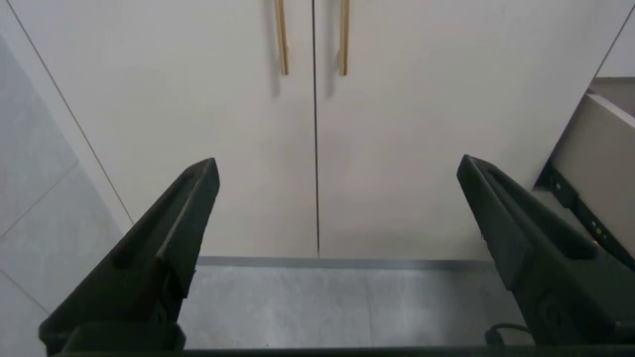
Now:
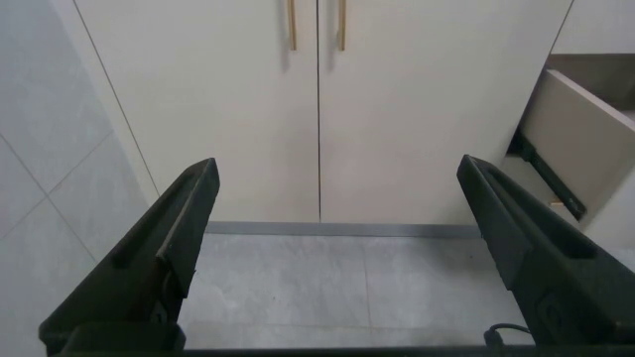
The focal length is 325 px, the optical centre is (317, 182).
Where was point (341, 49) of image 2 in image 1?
[343, 70]
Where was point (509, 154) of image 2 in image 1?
[538, 187]
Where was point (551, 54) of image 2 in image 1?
[596, 76]
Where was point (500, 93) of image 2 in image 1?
[530, 121]
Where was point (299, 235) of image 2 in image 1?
[295, 267]
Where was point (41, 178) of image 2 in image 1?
out of view
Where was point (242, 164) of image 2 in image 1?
[229, 197]
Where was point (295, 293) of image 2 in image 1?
[290, 337]
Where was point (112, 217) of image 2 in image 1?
[78, 263]
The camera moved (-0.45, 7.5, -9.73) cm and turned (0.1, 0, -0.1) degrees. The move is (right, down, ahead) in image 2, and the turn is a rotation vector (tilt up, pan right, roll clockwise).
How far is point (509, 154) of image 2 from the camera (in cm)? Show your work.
In image 1: (538, 187)
Lens distortion: small
With the camera's turn undone = (538, 187) rotated by (-0.1, 0, 0.1) degrees = (538, 188)
Shift in y = 188 − 154 = 34 px
Pixels from centre = 188 − 182 = 6 px
Depth = (focal length × move down − pixels from centre × move ahead) / shift = (325 × 7.5 − 6 × (-9.73)) / 34 = (2437.5 − (-58.38)) / 34 = 2495.88 / 34 = 73.4 cm
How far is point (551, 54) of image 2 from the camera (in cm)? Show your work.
In image 1: (596, 76)
Lens distortion: too large to triangulate
Estimated depth ≈ 58.1 cm
